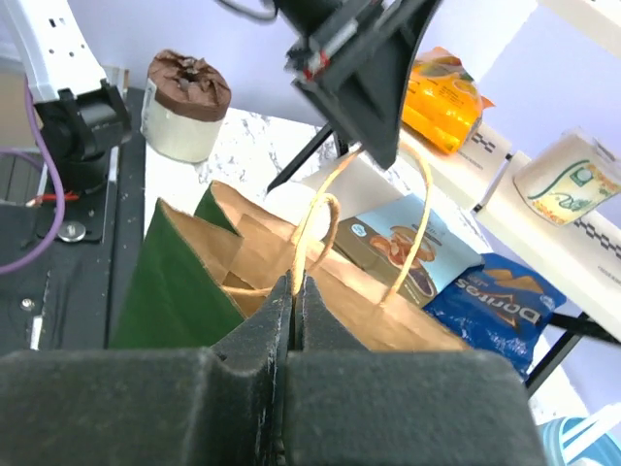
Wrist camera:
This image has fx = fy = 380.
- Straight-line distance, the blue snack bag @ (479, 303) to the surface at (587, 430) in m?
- Around 0.219 metres.
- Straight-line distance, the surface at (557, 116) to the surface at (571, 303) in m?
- Around 0.377 metres.
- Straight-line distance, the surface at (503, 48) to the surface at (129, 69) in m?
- Around 0.784 metres.
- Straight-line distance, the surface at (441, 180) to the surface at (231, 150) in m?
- Around 0.382 metres.
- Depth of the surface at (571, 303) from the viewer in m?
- Around 0.628 metres.
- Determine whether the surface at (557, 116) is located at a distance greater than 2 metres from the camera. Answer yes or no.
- No.
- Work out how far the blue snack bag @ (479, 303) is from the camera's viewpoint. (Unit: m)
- Around 0.599 metres.
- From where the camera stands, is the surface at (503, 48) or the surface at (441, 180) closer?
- The surface at (441, 180).
